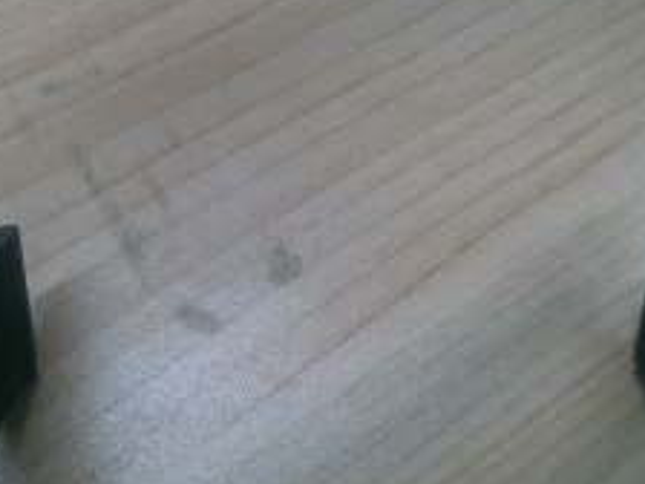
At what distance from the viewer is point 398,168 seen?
0.310ft

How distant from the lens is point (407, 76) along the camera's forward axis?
0.101 m

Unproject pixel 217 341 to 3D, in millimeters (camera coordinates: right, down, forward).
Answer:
(-14, 13, 82)

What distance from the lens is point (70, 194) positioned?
0.086 m

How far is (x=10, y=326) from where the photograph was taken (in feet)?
0.215

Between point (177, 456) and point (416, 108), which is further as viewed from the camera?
point (416, 108)

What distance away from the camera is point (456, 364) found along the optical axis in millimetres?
85

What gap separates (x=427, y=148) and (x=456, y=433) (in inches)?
1.62

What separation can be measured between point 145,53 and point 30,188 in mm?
29

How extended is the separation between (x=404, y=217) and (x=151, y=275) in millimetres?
37

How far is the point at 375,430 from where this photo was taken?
0.080 metres

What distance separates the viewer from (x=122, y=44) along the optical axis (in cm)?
9.8

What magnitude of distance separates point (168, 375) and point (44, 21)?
6.3cm

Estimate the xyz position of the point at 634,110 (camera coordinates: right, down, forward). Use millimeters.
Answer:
(50, -21, 104)

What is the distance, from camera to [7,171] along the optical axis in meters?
0.086

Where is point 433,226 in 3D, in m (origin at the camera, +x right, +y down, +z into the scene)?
(0.016, -0.002, 0.092)

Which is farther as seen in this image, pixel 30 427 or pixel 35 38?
pixel 35 38

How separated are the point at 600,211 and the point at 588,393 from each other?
0.027 metres

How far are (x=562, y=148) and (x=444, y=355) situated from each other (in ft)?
0.127

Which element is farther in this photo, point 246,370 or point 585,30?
point 585,30

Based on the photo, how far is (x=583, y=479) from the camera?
0.082 meters
